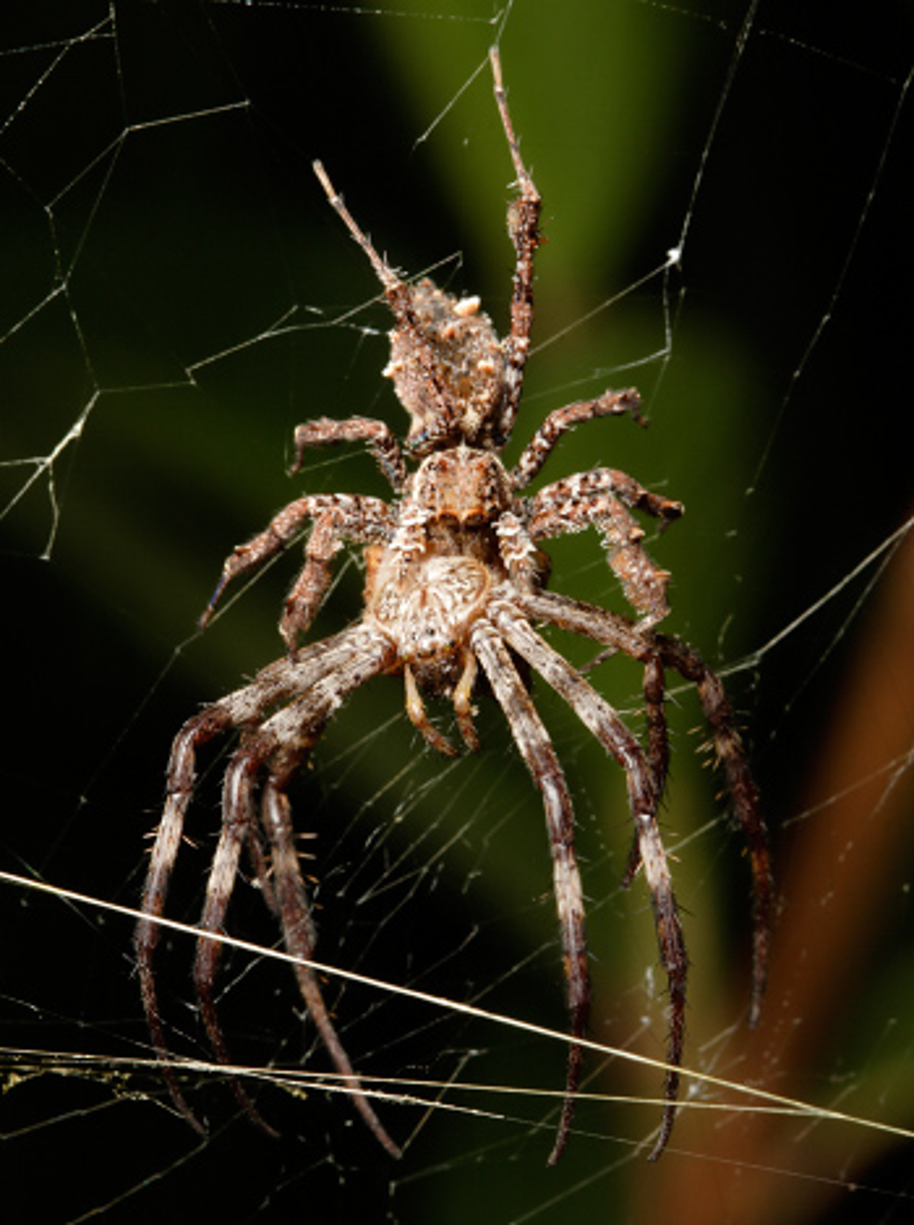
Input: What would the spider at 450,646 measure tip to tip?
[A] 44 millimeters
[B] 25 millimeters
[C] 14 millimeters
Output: [A] 44 millimeters
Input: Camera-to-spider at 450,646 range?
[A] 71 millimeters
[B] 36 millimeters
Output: [A] 71 millimeters
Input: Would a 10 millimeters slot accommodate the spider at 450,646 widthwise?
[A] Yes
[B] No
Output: [B] No
